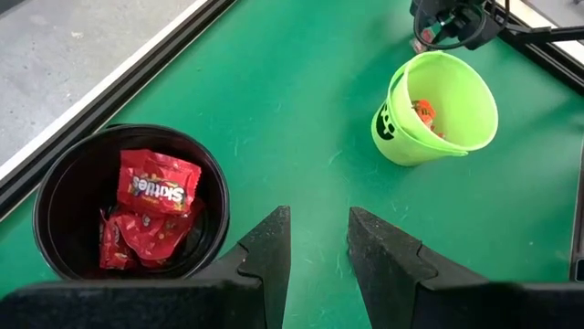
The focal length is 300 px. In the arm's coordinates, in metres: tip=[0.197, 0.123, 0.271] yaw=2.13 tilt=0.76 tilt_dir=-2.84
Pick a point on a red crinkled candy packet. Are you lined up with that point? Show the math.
Red crinkled candy packet: pixel (159, 177)
Where the gripper would land if lowered vertically: (250, 265)
Gap right in the picture ≈ -0.105 m
Gap up in the picture ≈ 0.080 m
Picture right, in the arm's axes = (cos(yaw), sin(yaw)) = (cos(2.13), sin(2.13)) = (-0.531, 0.848)
Picture up, in the arm's axes = (-sin(yaw), cos(yaw)) = (-0.848, -0.531)
Move = gap right * picture right + gap up * picture up = -0.105 * (-0.531, 0.848) + 0.080 * (-0.848, -0.531) = (-0.012, -0.132) m
Target = tip + move = (0.197, 0.123) + (-0.012, -0.132) = (0.185, -0.009) m
Distance to move = sqrt((-0.012)^2 + (-0.132)^2) = 0.133 m
Lined up (within 0.02 m)? 0.133 >= 0.02, so no
